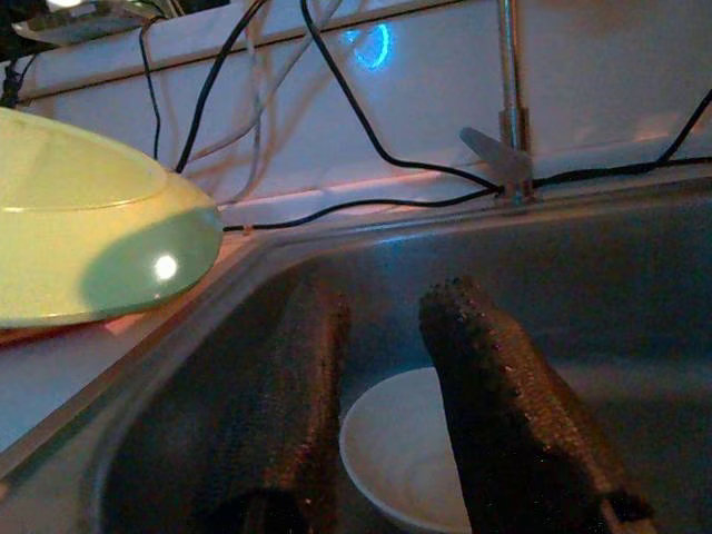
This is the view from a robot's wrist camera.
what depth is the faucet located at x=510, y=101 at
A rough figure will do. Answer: 40 cm
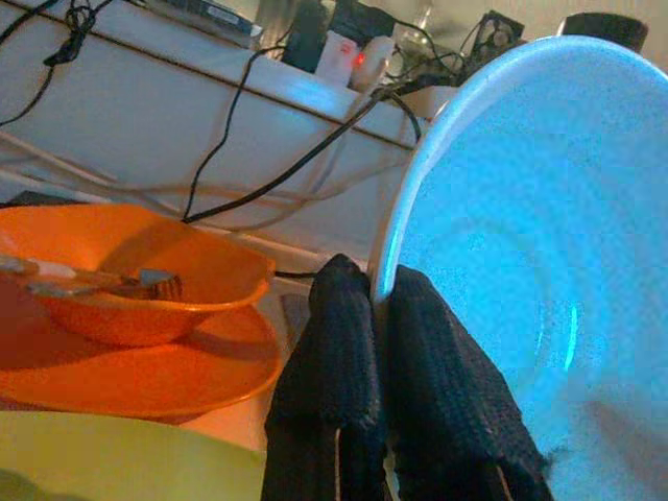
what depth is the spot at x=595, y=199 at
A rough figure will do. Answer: 15 cm
